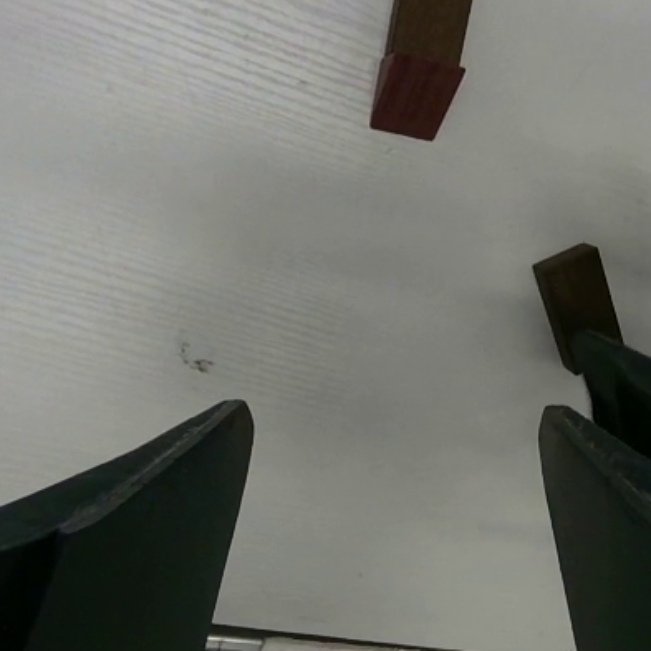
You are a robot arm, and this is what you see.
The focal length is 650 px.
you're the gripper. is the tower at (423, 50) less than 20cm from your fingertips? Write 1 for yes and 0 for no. 1
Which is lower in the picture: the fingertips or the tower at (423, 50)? the fingertips
